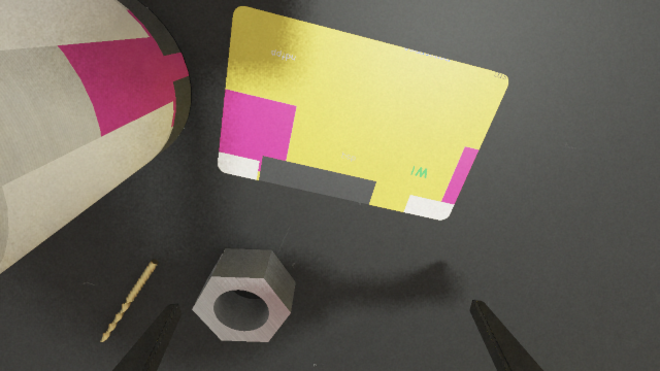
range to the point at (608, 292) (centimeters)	14.3
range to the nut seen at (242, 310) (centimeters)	14.2
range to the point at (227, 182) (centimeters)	12.5
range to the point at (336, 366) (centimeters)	16.6
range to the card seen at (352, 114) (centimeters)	11.2
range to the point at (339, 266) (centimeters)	14.0
